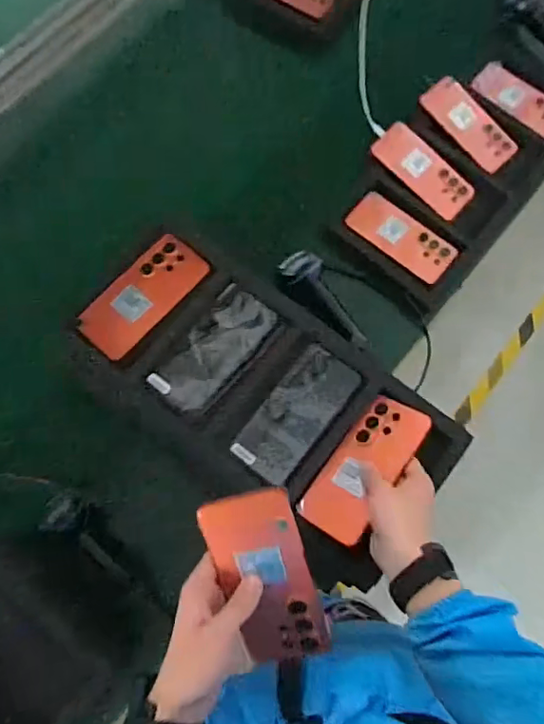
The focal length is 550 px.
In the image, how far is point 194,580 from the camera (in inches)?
18.49

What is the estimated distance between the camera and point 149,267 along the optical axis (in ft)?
2.342

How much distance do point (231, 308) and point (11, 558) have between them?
0.405 m

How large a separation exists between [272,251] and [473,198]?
0.346 meters

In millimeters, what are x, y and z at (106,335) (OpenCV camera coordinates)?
(-209, -33, 692)

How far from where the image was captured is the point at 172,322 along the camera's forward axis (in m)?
0.698

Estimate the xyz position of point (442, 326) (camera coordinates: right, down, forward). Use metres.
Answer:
(0.566, -0.118, 1.815)

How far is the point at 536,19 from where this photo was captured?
3.227 feet

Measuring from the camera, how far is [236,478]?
649 millimetres

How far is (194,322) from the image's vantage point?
69.2 cm

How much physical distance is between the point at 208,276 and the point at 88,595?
0.425 m

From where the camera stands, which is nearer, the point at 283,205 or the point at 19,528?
the point at 19,528

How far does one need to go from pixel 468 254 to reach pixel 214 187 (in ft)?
1.494

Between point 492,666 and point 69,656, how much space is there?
0.479m

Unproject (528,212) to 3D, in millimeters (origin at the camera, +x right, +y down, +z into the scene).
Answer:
(799, -467, 1706)

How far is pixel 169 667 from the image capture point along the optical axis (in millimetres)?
436

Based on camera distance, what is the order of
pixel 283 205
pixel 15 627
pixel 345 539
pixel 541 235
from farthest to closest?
pixel 541 235 > pixel 283 205 > pixel 15 627 > pixel 345 539

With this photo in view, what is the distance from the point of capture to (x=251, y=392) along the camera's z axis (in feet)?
2.184

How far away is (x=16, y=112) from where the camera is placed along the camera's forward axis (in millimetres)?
997

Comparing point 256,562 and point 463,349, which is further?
point 463,349

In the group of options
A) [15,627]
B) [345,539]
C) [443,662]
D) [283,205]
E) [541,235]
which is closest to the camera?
[443,662]

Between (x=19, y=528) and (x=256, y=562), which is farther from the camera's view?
(x=19, y=528)

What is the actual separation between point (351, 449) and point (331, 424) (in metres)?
0.040
